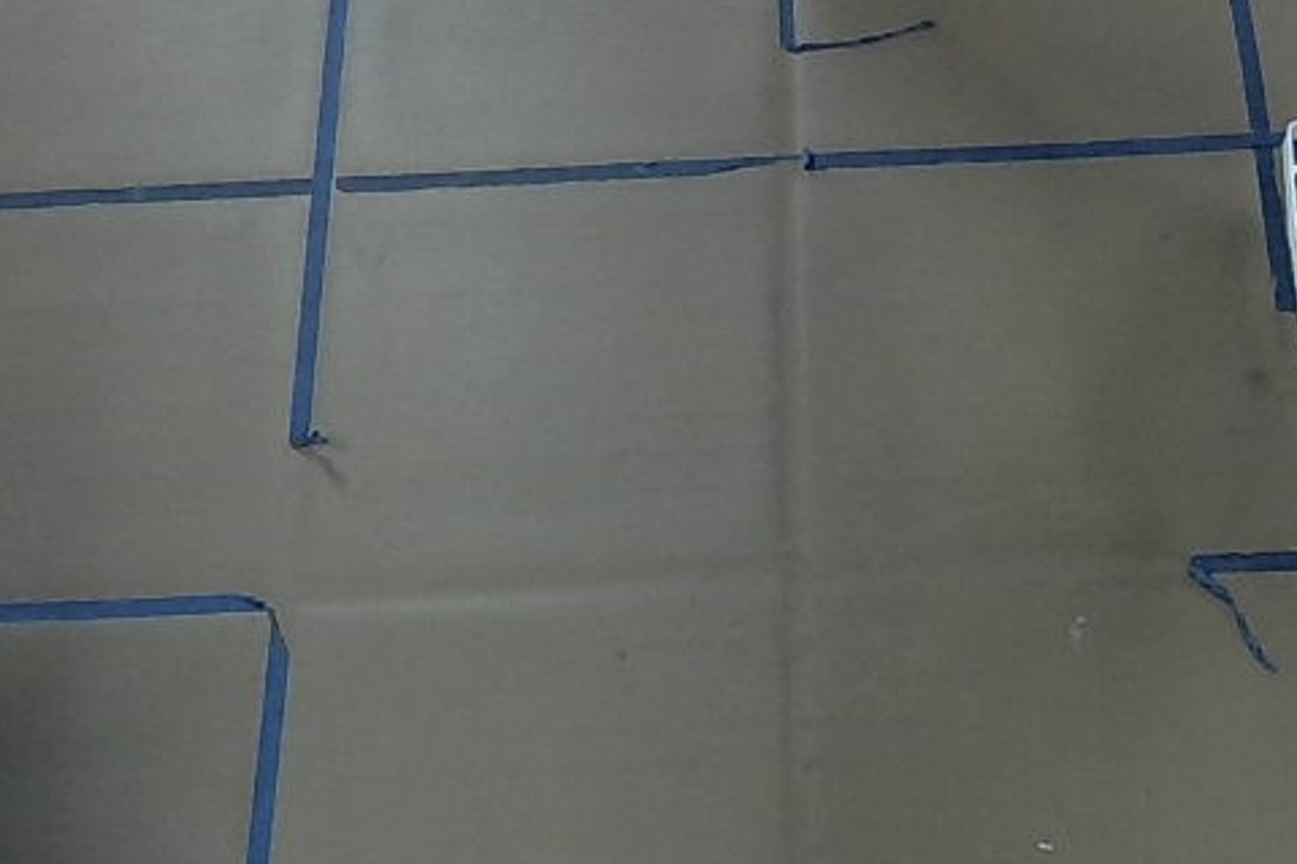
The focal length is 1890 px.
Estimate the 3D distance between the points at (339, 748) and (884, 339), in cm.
33.0
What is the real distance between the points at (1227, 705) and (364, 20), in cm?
59.5
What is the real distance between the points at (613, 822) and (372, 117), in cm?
41.6
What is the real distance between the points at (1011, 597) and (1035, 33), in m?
0.33
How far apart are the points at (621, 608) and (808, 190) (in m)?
0.25
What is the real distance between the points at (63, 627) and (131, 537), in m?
0.05
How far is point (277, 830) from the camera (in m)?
0.85
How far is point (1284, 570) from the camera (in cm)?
87.2
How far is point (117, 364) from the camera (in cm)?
95.6
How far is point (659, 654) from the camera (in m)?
0.87
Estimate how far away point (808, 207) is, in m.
0.97
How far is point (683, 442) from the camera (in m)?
0.92
